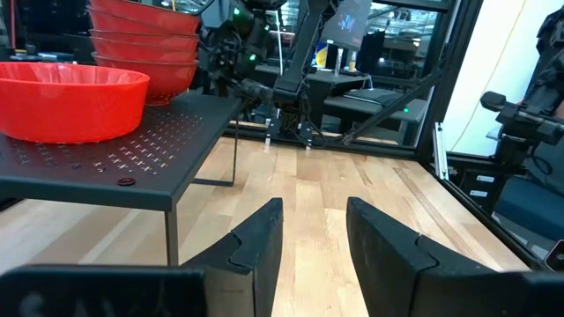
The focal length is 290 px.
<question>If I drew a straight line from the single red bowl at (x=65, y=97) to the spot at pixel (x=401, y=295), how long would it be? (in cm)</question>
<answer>It's about 22.3 centimeters.</answer>
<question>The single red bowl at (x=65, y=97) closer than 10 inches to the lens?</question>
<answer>yes</answer>
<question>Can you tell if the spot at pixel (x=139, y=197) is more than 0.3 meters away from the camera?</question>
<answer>no</answer>
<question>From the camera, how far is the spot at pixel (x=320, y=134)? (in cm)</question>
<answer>Maybe 78.5 centimeters.</answer>
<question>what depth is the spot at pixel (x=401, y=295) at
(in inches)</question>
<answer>Roughly 2.5 inches.</answer>
